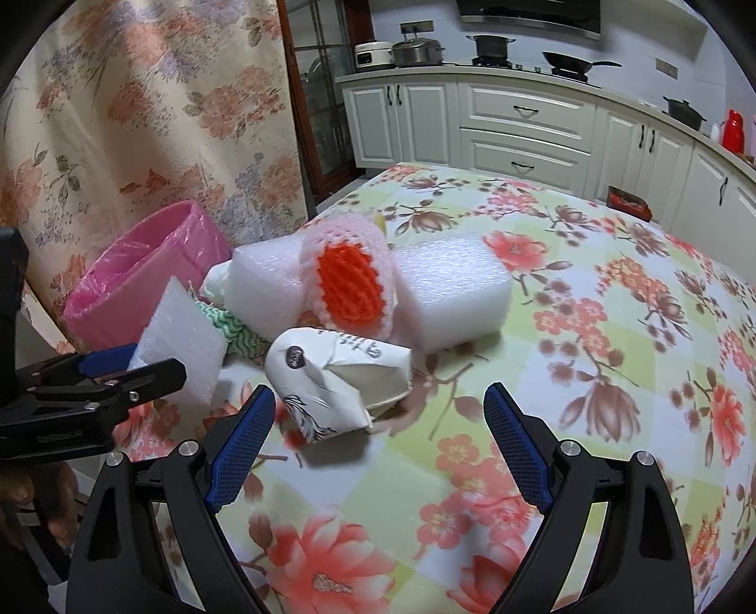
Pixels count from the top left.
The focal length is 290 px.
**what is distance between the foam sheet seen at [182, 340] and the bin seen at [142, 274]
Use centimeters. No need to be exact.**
15

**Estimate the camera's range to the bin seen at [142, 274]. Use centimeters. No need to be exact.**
22

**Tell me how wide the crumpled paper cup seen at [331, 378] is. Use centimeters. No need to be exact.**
8

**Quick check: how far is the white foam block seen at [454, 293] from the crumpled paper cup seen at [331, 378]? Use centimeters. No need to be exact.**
9

